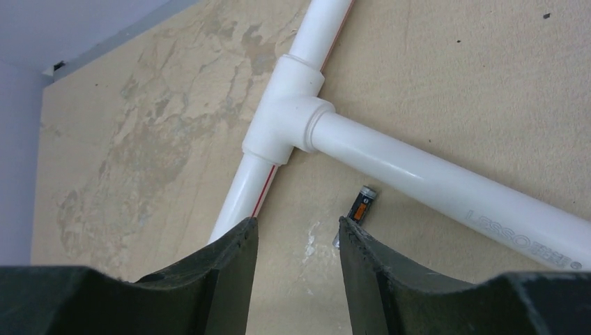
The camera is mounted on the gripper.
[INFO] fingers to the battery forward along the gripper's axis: 33mm
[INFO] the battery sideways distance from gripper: 42mm to the right
